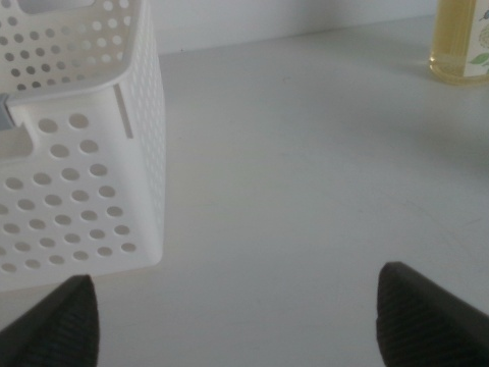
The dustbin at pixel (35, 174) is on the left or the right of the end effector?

left

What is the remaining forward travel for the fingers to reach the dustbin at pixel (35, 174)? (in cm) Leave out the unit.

14.0

